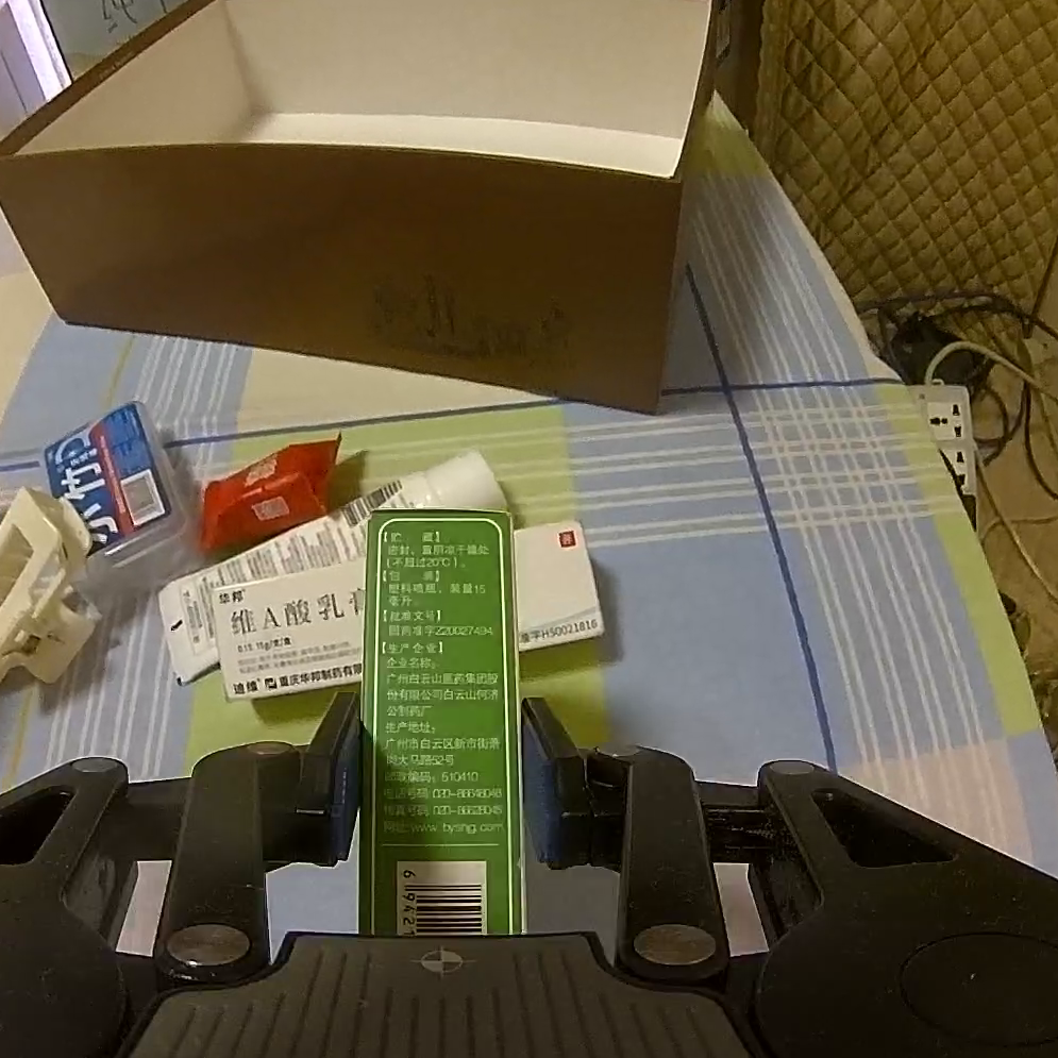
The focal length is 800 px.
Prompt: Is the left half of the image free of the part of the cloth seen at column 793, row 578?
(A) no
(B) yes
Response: B

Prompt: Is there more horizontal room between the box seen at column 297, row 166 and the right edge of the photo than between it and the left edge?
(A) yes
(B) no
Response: A

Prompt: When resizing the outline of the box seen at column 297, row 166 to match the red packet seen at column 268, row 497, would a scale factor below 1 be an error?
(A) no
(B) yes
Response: A

